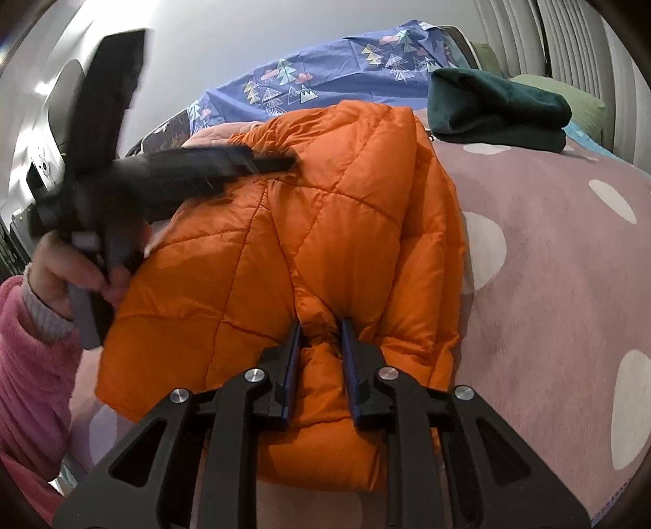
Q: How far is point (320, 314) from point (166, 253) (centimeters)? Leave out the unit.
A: 7.7
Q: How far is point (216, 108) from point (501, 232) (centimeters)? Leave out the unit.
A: 139.7
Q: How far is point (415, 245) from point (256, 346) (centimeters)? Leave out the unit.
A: 8.7
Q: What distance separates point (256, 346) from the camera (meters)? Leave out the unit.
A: 0.100
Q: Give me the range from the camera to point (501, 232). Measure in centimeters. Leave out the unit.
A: 14.2
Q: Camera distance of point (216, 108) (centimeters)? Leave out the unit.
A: 105.9
